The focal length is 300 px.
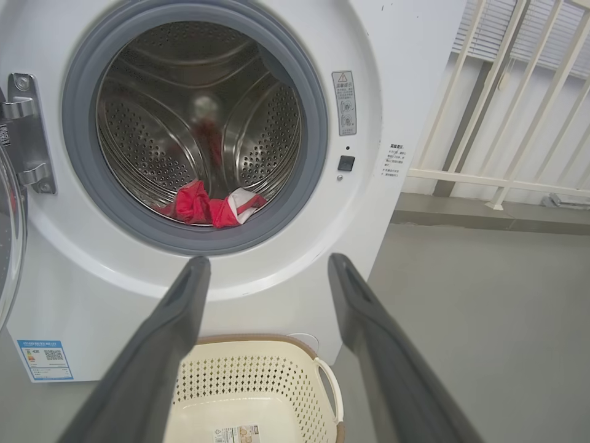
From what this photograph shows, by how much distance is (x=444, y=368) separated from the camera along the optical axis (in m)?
0.76

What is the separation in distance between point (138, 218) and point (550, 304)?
4.570 ft

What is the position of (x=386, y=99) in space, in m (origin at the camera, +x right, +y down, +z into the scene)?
(0.120, -0.158, 0.409)

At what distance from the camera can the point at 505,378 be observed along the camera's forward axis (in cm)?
76.4

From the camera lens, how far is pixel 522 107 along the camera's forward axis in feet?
5.20

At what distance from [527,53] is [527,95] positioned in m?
0.20

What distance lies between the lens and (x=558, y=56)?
1464 mm

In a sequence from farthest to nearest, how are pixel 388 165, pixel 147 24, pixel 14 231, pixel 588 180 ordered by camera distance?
1. pixel 588 180
2. pixel 388 165
3. pixel 147 24
4. pixel 14 231

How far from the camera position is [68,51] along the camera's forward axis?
31.0cm

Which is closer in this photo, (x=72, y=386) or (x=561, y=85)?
(x=72, y=386)

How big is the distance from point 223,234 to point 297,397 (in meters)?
0.35

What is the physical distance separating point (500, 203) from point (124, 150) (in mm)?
1936

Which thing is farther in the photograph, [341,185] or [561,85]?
[561,85]

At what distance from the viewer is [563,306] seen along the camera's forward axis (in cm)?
112.7

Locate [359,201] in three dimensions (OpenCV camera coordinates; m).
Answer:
(0.100, -0.029, 0.476)

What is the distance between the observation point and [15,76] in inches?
11.84

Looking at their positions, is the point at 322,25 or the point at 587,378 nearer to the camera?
the point at 322,25

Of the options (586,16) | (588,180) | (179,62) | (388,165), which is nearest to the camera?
(388,165)

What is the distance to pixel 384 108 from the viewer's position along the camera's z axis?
1.355 ft

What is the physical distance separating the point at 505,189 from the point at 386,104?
1720mm

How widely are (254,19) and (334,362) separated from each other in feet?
2.12

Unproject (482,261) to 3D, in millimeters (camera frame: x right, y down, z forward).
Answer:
(816, 176, 1345)

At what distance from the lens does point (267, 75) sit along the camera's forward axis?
0.67m
